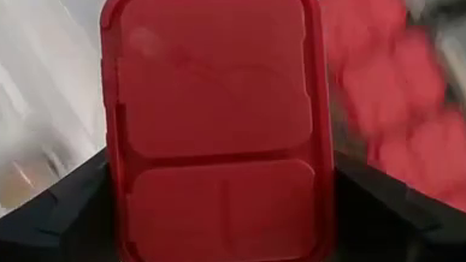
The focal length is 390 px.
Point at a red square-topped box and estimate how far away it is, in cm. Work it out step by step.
Pixel: (216, 82)
Endpoints: (107, 134), (327, 116)
Span in the image = √((327 - 107)² + (134 - 116)²) = 221 px
Actual span ≈ 4.5 cm
Distance = focal length × actual span / span in the image = 390 × 4.5 / 221 = 7.9 cm
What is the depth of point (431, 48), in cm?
24.1
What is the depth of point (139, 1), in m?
0.08
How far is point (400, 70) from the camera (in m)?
0.24
